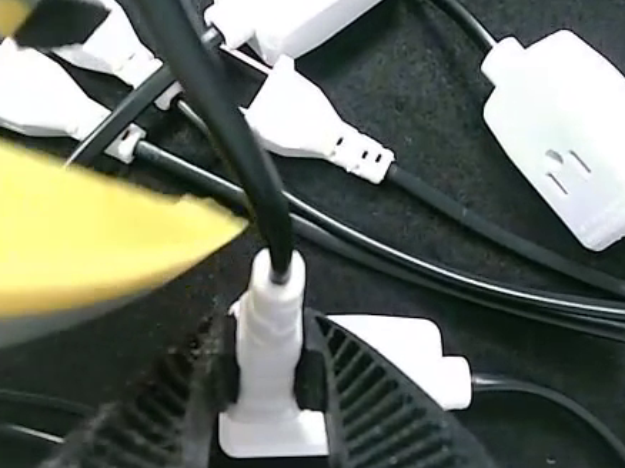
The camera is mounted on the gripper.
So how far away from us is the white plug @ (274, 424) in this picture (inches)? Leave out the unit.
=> 5.1
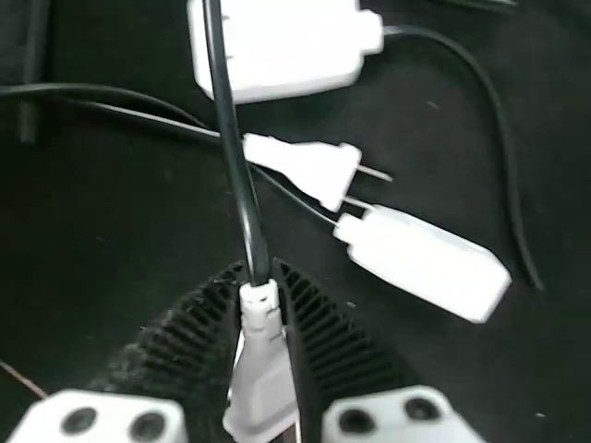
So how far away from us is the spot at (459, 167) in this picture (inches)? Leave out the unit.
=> 6.2
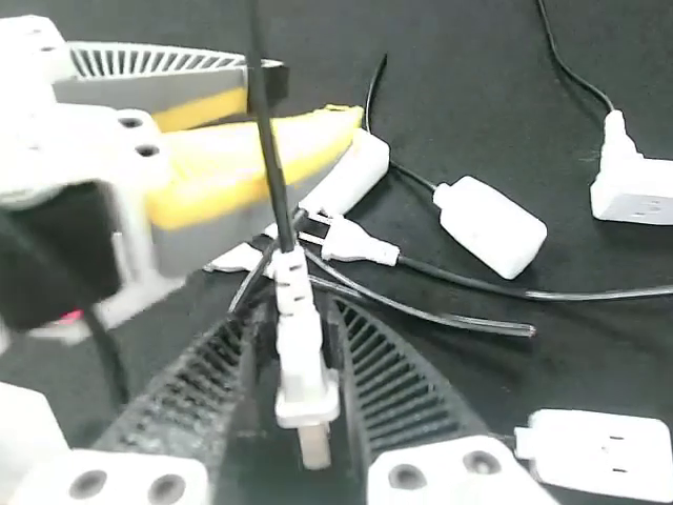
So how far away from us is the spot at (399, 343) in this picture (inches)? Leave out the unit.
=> 4.2
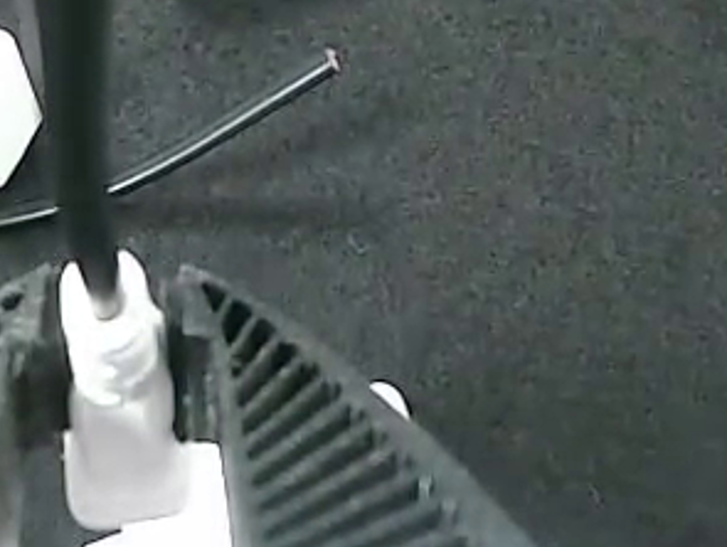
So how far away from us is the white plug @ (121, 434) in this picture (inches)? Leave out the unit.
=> 4.9
